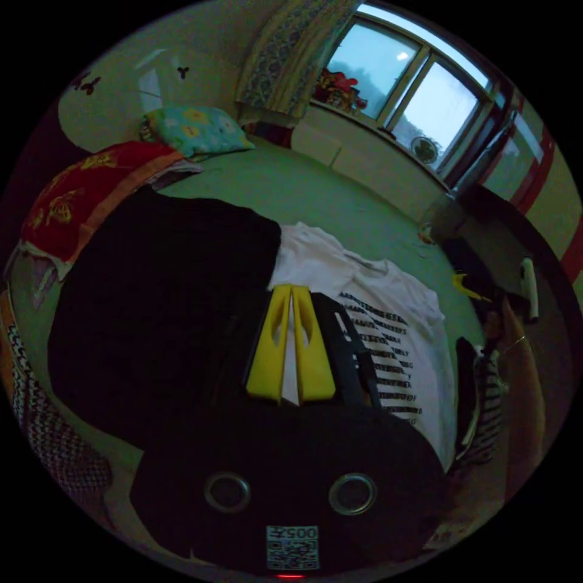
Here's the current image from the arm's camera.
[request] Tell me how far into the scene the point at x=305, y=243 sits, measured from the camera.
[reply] 48.3 centimeters
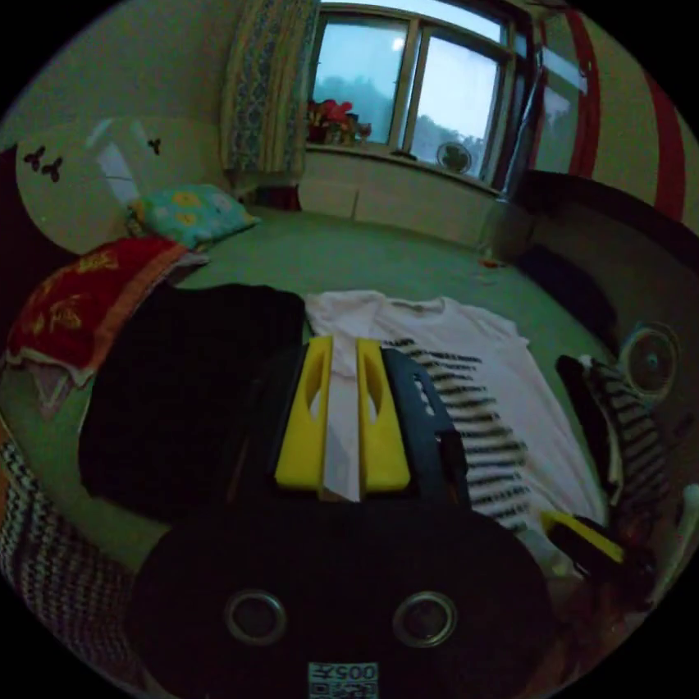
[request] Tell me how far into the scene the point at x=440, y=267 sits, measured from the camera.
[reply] 122.6 centimeters
